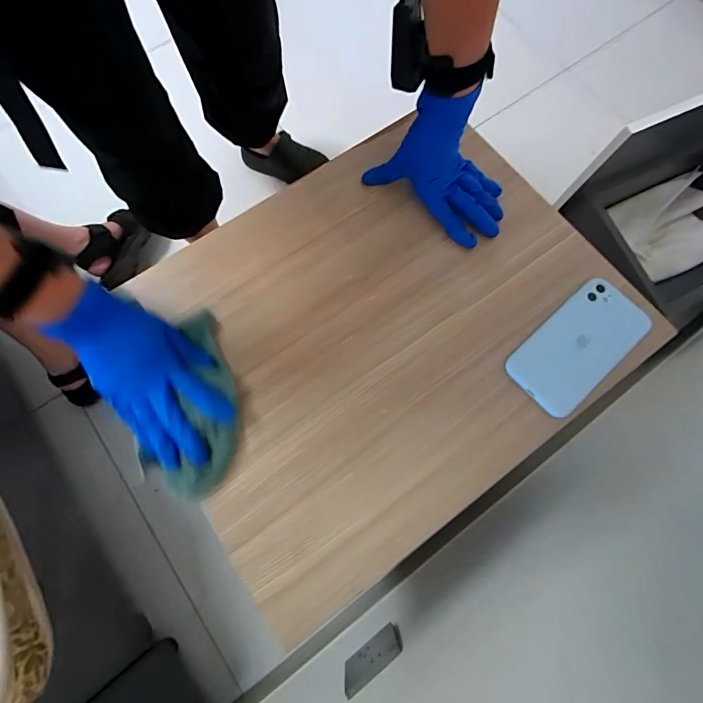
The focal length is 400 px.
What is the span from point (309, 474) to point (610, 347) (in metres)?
0.329

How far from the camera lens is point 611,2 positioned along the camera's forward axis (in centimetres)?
135.5

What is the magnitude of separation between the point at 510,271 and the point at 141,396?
1.312 ft

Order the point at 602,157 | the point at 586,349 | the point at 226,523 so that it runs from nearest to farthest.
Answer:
the point at 226,523 < the point at 586,349 < the point at 602,157

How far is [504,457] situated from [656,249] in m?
0.794

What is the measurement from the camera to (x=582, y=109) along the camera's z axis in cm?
152.0

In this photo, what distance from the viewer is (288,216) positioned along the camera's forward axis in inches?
19.14

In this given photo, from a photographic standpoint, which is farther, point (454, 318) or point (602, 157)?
point (602, 157)

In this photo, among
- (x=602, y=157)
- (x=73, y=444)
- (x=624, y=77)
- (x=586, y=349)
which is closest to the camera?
(x=586, y=349)

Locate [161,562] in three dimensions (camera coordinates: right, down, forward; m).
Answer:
(-0.392, 0.436, 0.834)

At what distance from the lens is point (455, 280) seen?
448 millimetres

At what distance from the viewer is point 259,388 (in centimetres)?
41.2

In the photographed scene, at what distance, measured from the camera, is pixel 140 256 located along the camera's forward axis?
3.059ft

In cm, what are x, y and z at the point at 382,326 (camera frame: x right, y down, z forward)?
(3.3, -2.7, 42.8)

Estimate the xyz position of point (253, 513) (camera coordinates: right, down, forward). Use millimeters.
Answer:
(-91, 152, 377)

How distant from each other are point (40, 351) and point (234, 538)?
644 mm

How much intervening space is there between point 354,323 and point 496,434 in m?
0.184

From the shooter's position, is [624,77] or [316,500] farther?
[624,77]

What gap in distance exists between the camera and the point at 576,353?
41.2 centimetres

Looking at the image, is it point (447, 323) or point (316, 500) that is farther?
point (447, 323)

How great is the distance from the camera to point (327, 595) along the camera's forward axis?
36.0cm

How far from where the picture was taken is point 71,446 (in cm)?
88.7

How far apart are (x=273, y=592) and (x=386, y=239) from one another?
1.213 ft
